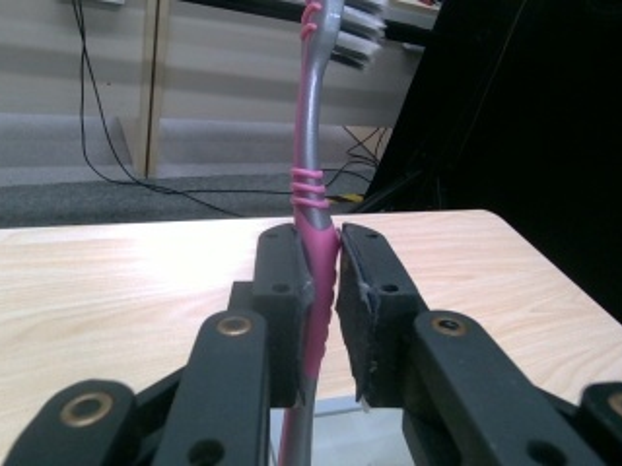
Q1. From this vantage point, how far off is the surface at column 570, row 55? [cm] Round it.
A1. ~110 cm

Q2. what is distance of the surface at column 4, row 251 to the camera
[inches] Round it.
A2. ~12 in

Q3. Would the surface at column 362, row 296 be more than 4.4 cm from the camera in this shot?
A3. yes

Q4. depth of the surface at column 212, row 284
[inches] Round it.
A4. ~14 in

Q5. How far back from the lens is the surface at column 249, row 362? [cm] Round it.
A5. ~6 cm

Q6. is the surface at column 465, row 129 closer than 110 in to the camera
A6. yes

